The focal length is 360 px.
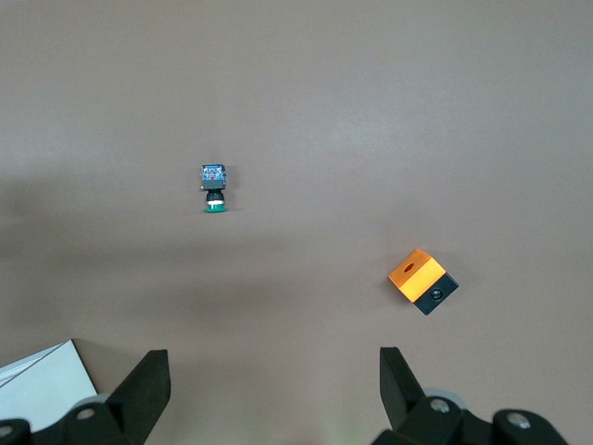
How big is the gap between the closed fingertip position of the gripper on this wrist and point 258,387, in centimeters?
56.9

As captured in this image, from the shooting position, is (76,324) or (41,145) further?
(76,324)

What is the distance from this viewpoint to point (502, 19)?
57.4 cm

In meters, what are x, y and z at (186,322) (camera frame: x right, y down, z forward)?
(-0.205, 0.180, 0.655)

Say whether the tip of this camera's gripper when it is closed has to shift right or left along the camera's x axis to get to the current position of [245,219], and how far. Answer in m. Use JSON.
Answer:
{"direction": "left", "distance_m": 0.083}

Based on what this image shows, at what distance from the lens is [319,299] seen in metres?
0.645

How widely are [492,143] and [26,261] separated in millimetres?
847

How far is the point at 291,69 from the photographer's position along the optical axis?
592 mm

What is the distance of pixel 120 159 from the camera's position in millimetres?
618

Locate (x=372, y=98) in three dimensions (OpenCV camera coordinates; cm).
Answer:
(12.3, -20.8, 59.5)

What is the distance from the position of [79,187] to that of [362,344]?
22.78 inches

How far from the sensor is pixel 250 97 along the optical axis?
59.9 centimetres

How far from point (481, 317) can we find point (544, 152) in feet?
1.001

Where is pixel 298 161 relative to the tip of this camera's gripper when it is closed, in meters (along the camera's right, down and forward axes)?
(0.011, -0.166, 0.448)

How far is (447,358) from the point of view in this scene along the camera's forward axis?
2.150 feet

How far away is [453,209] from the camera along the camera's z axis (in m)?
0.617

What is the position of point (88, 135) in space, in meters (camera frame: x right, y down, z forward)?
(-0.363, -0.152, 0.613)

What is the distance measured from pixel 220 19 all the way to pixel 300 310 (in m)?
0.513

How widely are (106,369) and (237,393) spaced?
9.93 inches

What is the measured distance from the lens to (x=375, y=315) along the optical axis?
25.47 inches

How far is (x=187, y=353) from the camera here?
66.3 centimetres

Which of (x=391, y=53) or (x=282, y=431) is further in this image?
(x=282, y=431)

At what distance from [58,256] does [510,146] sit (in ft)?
2.671

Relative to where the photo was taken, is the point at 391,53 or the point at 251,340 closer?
the point at 391,53

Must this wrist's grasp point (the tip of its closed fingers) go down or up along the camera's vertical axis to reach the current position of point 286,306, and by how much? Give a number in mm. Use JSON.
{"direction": "down", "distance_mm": 89}
